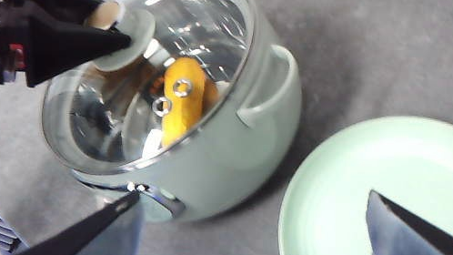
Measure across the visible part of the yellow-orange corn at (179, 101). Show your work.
Actual size ≈ 4.2 cm
Edges: (164, 101), (203, 103)
Apparent size = √((203 - 164)² + (103 - 101)²) = 39 px
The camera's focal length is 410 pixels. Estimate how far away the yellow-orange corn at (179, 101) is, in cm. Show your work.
Depth = focal length × actual size / apparent size = 410 × 4.2 / 39 = 44.2 cm
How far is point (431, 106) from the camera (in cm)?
40.9
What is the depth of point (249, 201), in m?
0.440
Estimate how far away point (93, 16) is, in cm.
42.6
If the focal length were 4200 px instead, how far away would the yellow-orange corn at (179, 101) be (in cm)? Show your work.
Depth = focal length × actual size / apparent size = 4200 × 4.2 / 39 = 452.3 cm
